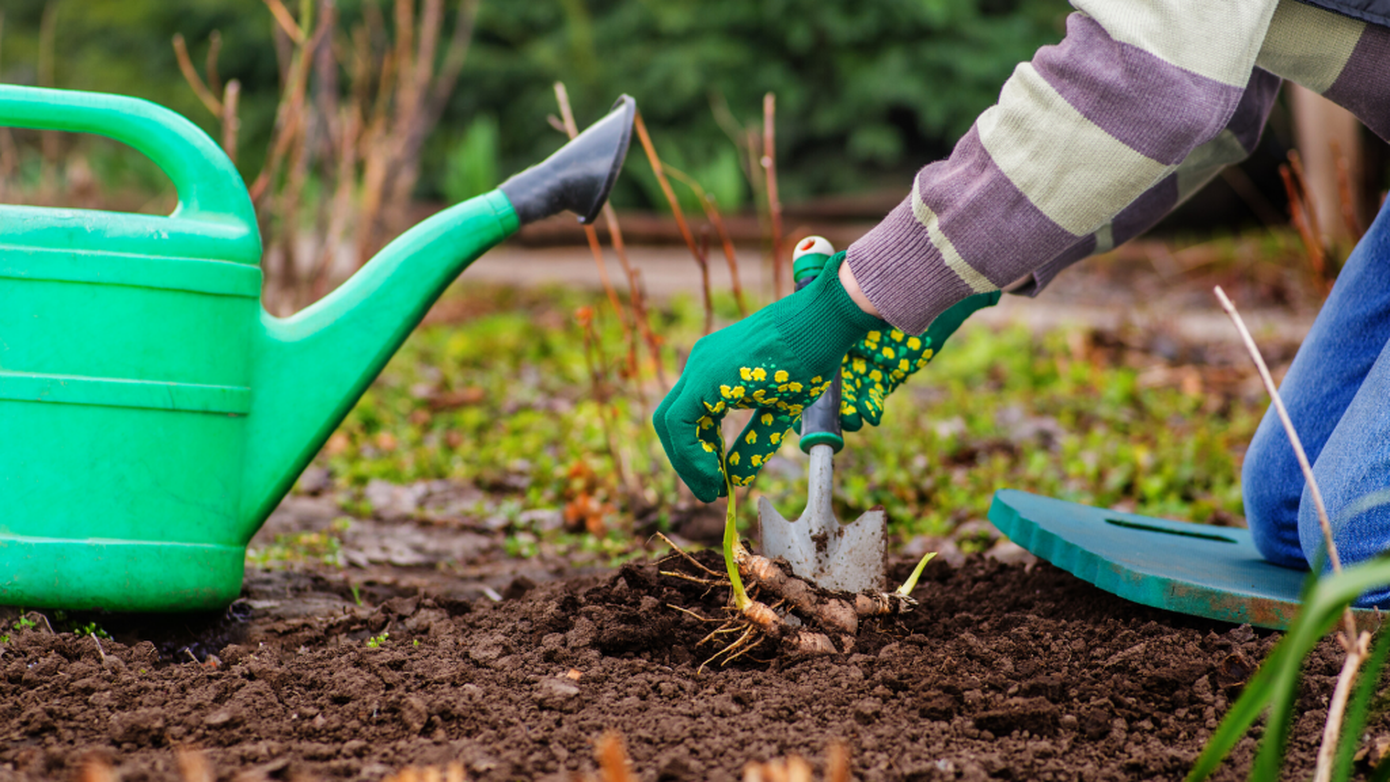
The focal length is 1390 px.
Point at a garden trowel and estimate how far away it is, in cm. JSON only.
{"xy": [819, 520], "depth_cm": 94.3}
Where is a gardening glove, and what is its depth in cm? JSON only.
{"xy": [758, 382], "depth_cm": 87.7}
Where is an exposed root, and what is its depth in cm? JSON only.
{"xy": [783, 608], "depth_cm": 90.8}
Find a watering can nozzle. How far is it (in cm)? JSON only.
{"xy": [576, 170], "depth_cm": 99.8}
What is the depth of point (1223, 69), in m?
0.78
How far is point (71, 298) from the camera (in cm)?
91.6
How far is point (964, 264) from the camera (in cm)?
83.1
